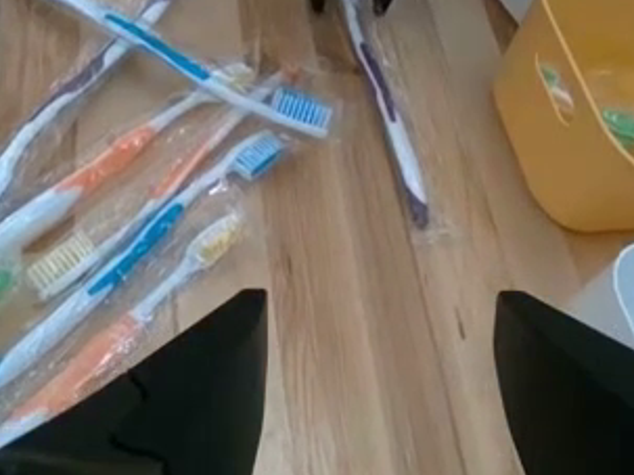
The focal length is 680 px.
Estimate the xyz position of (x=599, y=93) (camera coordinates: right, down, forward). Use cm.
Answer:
(18.8, -9.6, 44.6)

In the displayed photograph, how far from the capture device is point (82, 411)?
0.067 metres

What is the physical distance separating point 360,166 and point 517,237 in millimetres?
96

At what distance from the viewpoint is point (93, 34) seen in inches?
13.72

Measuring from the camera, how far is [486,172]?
390mm

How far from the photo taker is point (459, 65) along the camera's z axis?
42.4 cm

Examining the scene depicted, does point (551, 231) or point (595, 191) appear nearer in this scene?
point (595, 191)

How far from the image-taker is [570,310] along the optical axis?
315mm

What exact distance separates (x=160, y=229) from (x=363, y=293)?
0.329 feet

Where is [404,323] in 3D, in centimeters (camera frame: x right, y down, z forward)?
(4.2, 4.1, 32.9)

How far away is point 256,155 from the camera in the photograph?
0.331m

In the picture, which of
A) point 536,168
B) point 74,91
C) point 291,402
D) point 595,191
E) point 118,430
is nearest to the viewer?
point 118,430

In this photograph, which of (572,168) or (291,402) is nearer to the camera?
(291,402)

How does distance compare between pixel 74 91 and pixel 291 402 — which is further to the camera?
pixel 74 91

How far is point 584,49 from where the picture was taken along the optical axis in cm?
43.4

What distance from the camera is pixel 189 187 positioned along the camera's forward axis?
0.316 metres

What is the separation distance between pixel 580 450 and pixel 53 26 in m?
0.339

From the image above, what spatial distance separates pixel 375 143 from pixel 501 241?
0.087 m

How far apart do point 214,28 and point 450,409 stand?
0.777 feet

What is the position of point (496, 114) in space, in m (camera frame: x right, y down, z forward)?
(0.111, -0.076, 0.415)

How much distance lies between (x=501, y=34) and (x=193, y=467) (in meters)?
0.437

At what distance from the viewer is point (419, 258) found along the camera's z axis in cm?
34.8

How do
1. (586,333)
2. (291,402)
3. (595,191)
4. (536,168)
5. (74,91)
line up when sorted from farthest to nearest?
(536,168)
(595,191)
(74,91)
(291,402)
(586,333)
